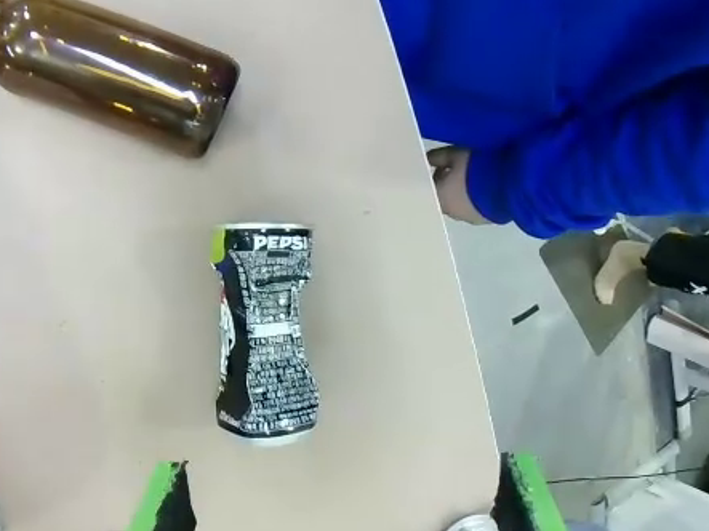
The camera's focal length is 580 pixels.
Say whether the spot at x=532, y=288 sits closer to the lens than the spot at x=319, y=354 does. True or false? false
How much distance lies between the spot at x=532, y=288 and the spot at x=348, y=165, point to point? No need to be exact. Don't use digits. one hundred eighteen centimetres
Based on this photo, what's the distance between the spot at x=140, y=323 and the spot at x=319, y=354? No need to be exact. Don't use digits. ten centimetres
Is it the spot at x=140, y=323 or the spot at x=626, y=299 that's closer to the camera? the spot at x=140, y=323
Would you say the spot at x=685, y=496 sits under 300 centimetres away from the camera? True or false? true
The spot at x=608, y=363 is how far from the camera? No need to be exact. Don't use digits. one hundred fifty-three centimetres
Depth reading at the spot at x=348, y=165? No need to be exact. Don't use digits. thirty-two centimetres
